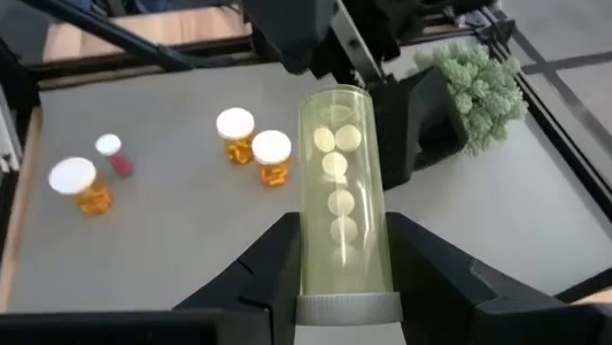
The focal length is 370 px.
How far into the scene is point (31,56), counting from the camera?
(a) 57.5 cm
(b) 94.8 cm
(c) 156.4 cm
a
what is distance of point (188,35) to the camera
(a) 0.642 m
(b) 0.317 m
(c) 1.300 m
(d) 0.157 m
a
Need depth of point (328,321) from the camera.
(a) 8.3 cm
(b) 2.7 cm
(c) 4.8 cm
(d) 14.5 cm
a
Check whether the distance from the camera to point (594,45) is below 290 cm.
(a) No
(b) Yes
b
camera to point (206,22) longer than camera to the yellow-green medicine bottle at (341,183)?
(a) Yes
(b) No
a
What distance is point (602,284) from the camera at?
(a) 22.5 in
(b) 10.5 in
b
